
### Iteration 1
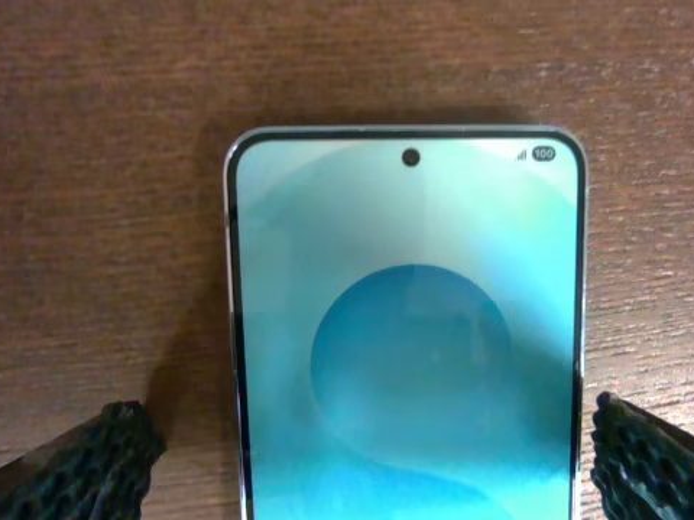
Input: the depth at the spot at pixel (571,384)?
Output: 9.2 cm.
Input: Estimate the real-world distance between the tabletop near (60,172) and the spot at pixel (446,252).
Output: 7.9 cm.
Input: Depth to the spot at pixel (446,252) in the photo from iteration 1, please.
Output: 9.1 cm.

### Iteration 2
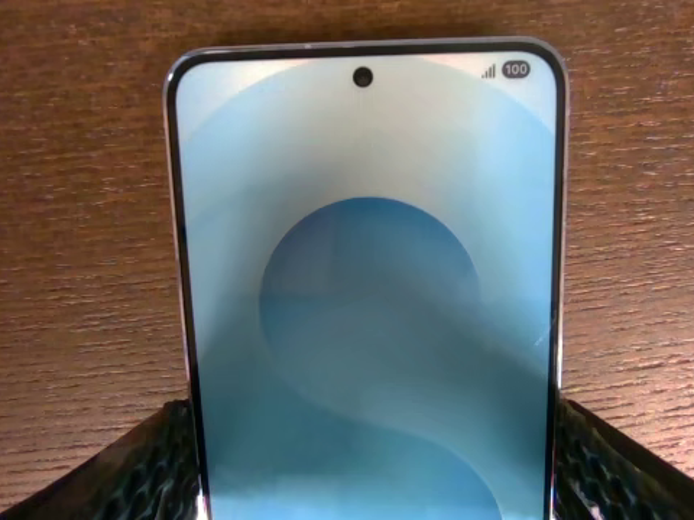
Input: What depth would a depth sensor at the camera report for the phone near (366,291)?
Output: 8.6 cm.

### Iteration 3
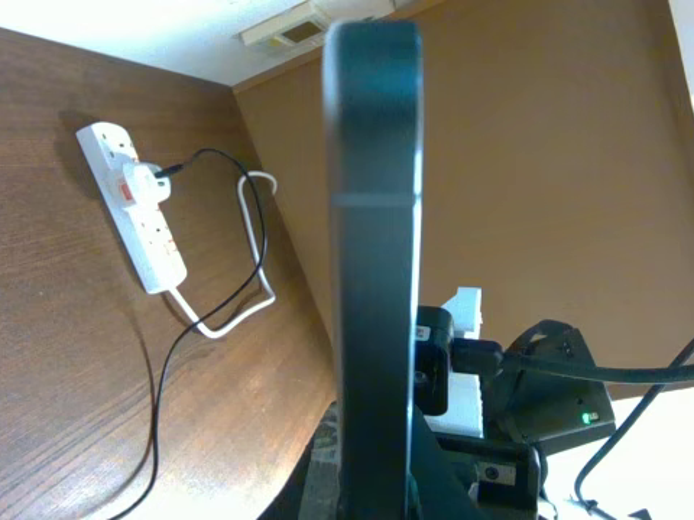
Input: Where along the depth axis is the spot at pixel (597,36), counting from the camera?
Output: 77.7 cm.
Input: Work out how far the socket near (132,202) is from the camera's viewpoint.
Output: 54.1 cm.
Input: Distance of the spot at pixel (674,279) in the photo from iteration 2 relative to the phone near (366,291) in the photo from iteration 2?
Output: 6.3 cm.

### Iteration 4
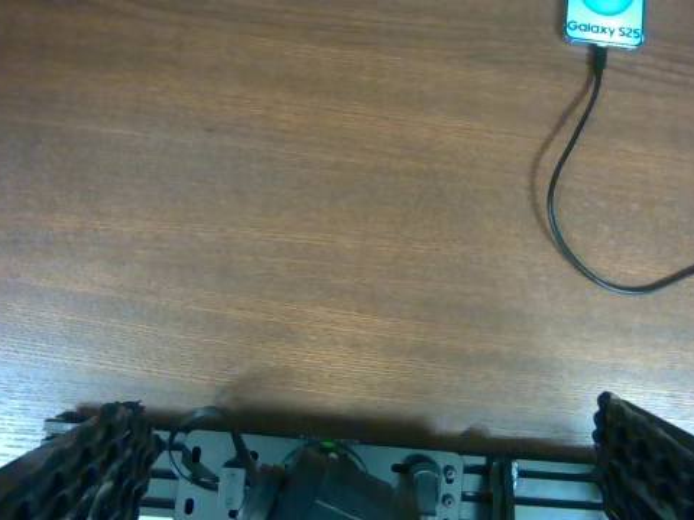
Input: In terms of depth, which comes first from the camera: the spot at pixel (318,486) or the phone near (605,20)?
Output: The spot at pixel (318,486).
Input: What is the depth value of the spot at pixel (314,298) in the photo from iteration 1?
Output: 9.1 cm.
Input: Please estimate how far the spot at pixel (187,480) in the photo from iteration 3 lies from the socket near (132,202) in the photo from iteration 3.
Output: 32.0 cm.
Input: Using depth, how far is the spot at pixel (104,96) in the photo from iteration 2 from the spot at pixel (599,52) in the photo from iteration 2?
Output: 9.6 cm.
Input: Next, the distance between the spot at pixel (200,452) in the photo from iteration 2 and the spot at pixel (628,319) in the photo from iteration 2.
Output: 9.0 cm.
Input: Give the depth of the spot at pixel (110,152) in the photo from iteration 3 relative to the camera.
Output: 55.4 cm.
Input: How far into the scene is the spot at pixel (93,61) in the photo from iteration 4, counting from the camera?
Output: 38.8 cm.
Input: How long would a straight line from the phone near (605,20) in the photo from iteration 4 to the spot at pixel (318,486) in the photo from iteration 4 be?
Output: 42.6 cm.
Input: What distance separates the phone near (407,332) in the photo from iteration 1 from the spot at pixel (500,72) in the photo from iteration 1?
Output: 5.9 cm.
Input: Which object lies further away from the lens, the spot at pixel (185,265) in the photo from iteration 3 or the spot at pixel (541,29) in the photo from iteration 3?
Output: The spot at pixel (541,29) in the photo from iteration 3.
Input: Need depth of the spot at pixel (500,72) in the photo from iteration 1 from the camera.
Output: 9.8 cm.
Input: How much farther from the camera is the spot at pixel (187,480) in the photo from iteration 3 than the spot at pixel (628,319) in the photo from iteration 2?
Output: 45.1 cm.
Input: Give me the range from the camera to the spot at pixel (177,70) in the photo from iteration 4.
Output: 38.8 cm.
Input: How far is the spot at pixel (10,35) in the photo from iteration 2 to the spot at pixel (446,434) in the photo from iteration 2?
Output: 11.4 cm.
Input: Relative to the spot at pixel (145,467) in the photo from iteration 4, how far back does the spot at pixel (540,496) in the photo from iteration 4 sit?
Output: 24.7 cm.
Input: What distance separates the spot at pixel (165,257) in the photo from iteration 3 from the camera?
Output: 58.8 cm.
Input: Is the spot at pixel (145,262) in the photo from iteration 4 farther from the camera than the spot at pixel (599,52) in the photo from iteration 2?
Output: Yes.
